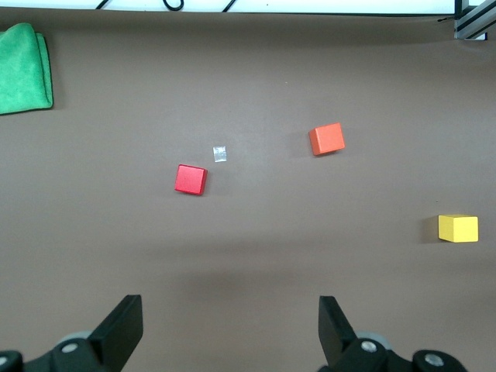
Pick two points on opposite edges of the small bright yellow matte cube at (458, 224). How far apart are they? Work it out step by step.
True span: about 5.3 cm
Edge pixels: (458, 215), (458, 242)
Apparent span = 242 - 215 = 27 px
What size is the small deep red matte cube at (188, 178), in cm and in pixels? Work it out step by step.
True span: about 5.4 cm
Edge pixels: (176, 176), (205, 182)
Apparent span = sqrt((205 - 176)^2 + (182 - 176)^2) = 30 px
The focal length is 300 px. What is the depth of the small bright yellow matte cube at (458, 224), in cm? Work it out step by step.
Depth = focal length * true span / apparent span = 300 * 5.3 / 27 = 58.9 cm
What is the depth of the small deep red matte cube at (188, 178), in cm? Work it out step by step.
Depth = focal length * true span / apparent span = 300 * 5.4 / 30 = 54.0 cm
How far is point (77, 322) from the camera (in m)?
0.60
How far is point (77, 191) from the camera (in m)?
0.59
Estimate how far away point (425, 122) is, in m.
0.62
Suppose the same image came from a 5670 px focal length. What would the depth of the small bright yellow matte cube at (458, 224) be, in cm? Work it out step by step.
Depth = focal length * true span / apparent span = 5670 * 5.3 / 27 = 1113.0 cm
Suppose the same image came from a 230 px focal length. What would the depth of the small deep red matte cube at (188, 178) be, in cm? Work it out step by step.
Depth = focal length * true span / apparent span = 230 * 5.4 / 30 = 41.4 cm
